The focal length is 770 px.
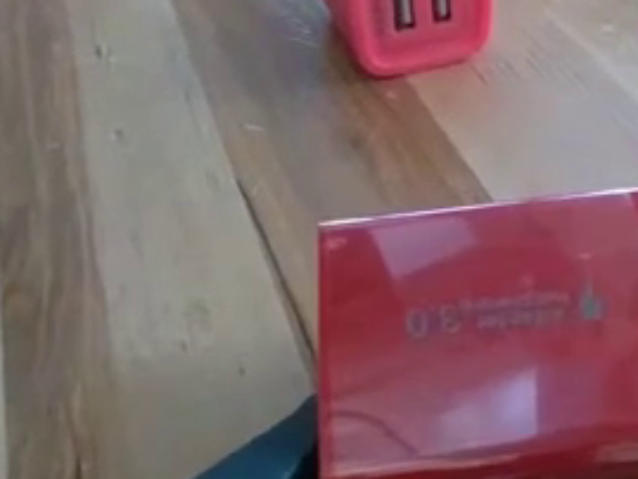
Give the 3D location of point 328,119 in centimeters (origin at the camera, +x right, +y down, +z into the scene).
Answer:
(0.3, -2.6, 17.6)

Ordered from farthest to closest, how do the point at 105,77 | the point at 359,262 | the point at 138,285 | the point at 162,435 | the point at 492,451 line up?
the point at 105,77 → the point at 138,285 → the point at 162,435 → the point at 359,262 → the point at 492,451

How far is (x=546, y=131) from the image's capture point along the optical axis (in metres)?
0.16

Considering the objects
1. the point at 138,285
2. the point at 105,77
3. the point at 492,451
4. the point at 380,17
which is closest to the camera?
the point at 492,451

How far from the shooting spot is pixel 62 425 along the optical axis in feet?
0.42

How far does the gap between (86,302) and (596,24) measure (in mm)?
135

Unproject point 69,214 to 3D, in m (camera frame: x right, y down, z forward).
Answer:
(-0.046, -0.004, 0.162)

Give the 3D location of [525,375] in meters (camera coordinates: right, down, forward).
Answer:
(0.024, 0.016, 0.085)

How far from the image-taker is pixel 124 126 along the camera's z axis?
0.18m

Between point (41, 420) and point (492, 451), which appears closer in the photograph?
point (492, 451)

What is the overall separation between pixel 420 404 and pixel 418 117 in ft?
0.33

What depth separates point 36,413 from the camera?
0.13m

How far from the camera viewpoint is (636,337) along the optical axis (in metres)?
0.09

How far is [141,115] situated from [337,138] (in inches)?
1.76

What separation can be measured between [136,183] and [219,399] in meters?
0.06

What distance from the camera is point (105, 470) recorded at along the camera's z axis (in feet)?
0.40

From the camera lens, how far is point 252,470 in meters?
0.08

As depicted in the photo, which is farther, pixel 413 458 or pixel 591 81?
pixel 591 81

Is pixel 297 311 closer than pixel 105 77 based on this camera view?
Yes

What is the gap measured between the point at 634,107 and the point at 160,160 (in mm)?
103

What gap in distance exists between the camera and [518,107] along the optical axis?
17.0cm

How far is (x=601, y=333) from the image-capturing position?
0.09 meters

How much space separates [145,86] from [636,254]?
12.9 cm
